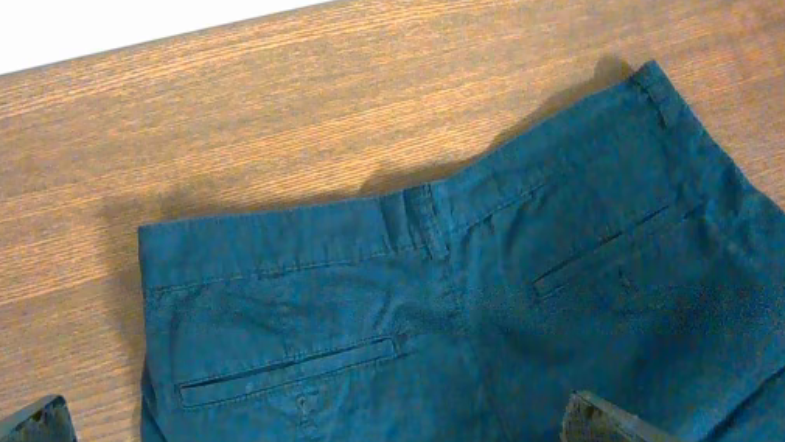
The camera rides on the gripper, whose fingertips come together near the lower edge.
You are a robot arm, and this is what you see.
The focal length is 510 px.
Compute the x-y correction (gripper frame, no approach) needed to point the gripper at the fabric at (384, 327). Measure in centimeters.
right: 4.2, down: 12.8
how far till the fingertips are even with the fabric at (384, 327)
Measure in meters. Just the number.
0.209
